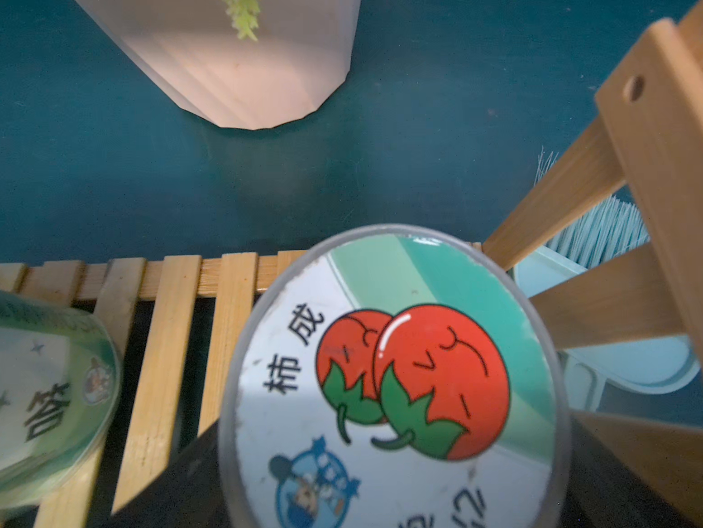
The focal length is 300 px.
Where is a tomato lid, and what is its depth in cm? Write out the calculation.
Position in the image: (396, 418)
Edges: (228, 380), (560, 380)
Size in the image = 560 - 228 = 332 px
True size ≈ 7.6 cm
Distance = focal length × true size / size in the image = 300 × 7.6 / 332 = 6.9 cm
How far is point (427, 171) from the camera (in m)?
0.23
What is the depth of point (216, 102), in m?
0.20
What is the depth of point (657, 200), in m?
0.07
